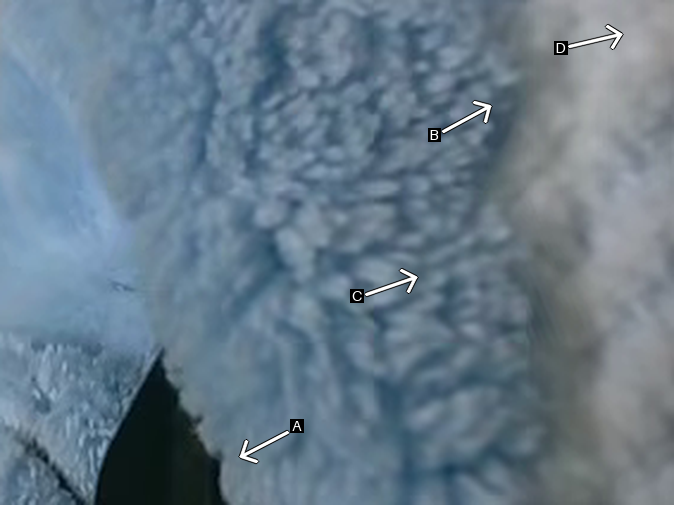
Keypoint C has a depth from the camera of 63 millimetres.
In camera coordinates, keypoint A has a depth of 64 millimetres.
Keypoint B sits 63 millimetres from the camera.
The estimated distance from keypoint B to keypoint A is 28 millimetres.
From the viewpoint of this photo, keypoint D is 67 millimetres away.
